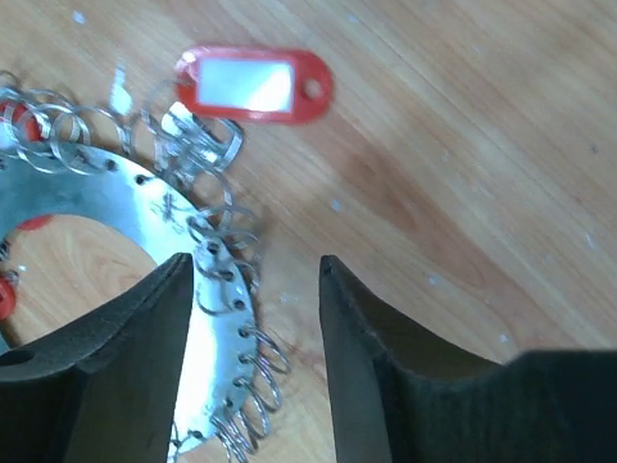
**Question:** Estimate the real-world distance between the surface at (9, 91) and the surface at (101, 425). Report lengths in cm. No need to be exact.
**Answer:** 14

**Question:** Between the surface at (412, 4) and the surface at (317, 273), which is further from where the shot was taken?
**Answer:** surface at (317, 273)

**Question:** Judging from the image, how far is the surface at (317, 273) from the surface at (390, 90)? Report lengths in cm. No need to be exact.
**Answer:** 6

